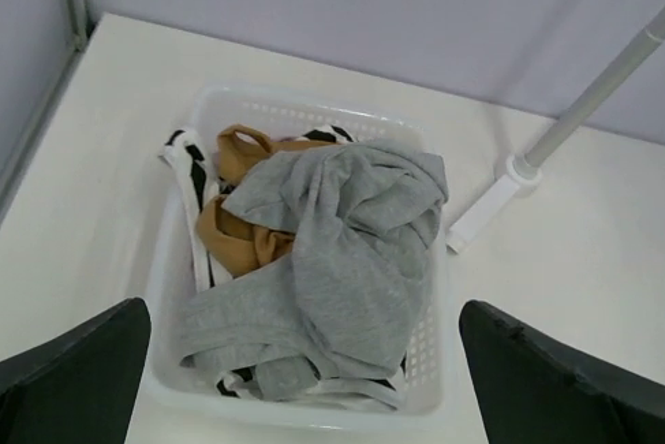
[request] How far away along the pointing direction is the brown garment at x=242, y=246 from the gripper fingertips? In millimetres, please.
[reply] Approx. 209 mm.
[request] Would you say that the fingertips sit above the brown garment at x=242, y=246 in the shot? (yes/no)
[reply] No.
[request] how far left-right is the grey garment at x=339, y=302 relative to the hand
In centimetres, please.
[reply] Looks like 1.9 cm to the right.
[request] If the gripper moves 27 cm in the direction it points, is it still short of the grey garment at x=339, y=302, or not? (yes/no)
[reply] no
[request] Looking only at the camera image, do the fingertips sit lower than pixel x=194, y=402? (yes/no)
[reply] No.
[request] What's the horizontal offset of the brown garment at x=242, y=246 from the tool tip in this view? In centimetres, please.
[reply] 6.2 cm to the left or so.
